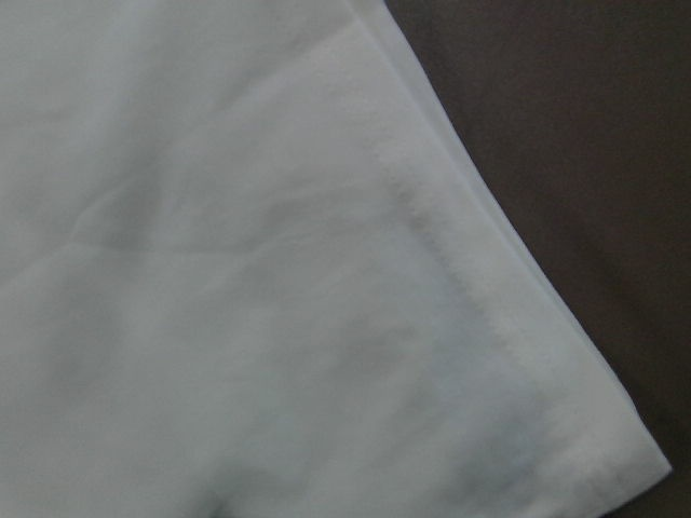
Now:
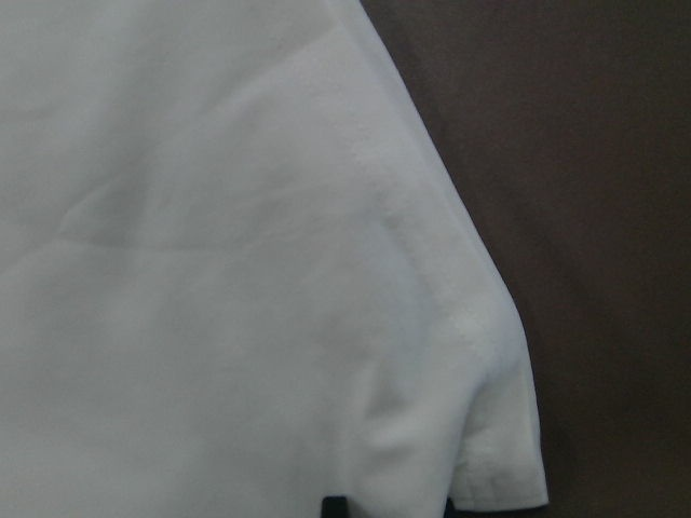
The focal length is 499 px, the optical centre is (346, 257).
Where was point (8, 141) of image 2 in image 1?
[24, 142]
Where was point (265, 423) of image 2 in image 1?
[283, 432]
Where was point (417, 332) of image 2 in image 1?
[442, 339]
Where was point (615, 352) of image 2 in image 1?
[650, 361]
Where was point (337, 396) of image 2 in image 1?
[358, 405]
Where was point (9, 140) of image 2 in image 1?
[25, 141]
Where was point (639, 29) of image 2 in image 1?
[673, 26]
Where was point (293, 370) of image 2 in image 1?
[312, 377]
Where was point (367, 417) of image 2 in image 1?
[390, 426]
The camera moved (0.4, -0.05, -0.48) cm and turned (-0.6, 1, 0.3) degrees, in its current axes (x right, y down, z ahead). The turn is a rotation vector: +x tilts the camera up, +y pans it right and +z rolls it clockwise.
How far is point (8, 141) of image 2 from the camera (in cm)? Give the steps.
Match in image 1: (24, 142)
Lens distortion: small
With the camera's turn undone = (24, 142) rotated by (0.6, -1, -0.3) degrees = (10, 137)
Disparity in y = 137 − 141 = -4 px, too small to triangulate
Estimated depth ≈ 16.8 cm
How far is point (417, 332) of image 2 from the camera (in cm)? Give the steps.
Match in image 1: (442, 339)
Lens distortion: small
With the camera's turn undone = (442, 339) rotated by (0.6, -1, -0.3) degrees = (433, 333)
Disparity in x = 433 − 417 = 16 px
Pixels from centre = 433 − 346 = 87 px
Depth = (focal length × move right − pixels from centre × move ahead) / disparity = (499 × 0.4 − 87 × (-0.48)) / 16 = (199.6 − (-41.76)) / 16 = 241.36 / 16 = 15.1 cm
